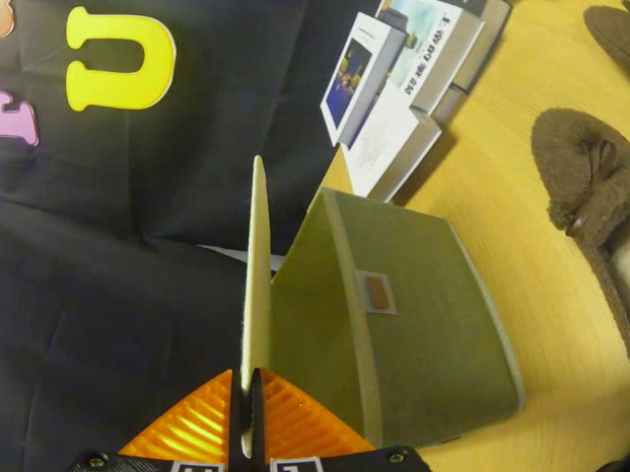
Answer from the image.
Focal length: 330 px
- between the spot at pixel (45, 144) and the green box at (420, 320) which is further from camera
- My answer is the spot at pixel (45, 144).
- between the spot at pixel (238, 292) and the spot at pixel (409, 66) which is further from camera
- My answer is the spot at pixel (238, 292).
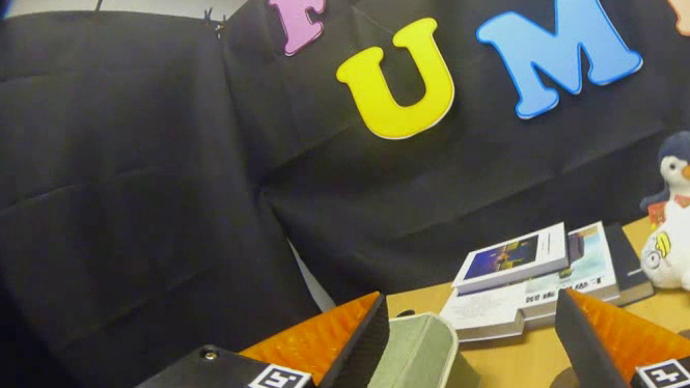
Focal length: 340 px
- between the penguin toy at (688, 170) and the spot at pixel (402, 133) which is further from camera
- My answer is the spot at pixel (402, 133).
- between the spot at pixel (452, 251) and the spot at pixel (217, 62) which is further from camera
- My answer is the spot at pixel (217, 62).
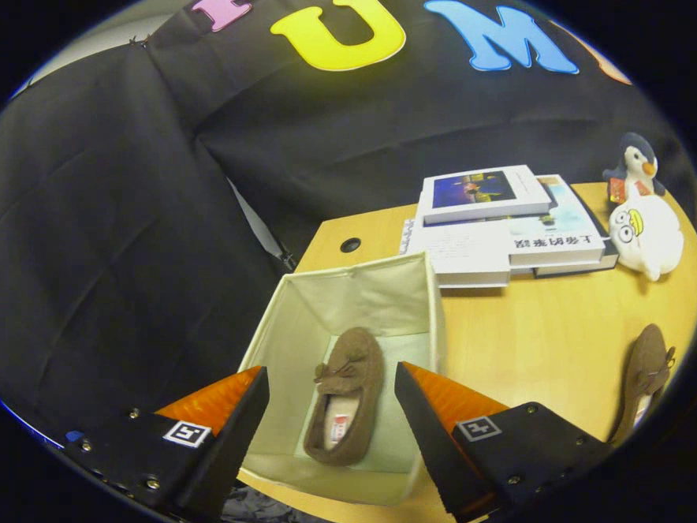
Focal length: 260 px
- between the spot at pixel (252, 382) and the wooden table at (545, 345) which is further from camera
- My answer is the wooden table at (545, 345).
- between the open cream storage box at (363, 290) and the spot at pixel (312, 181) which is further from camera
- My answer is the spot at pixel (312, 181).
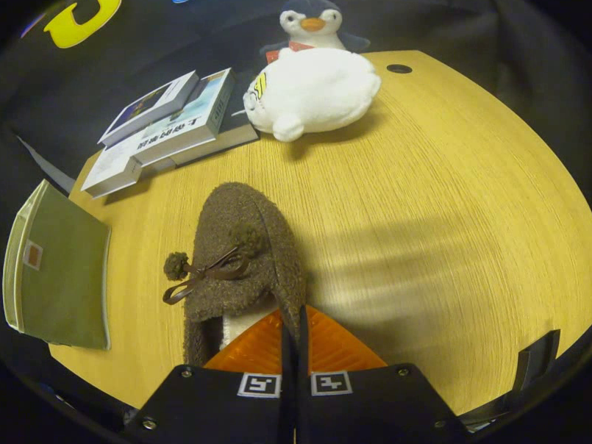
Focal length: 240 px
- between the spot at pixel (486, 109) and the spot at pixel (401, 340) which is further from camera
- My answer is the spot at pixel (486, 109).
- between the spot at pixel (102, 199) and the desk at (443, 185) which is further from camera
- My answer is the spot at pixel (102, 199).
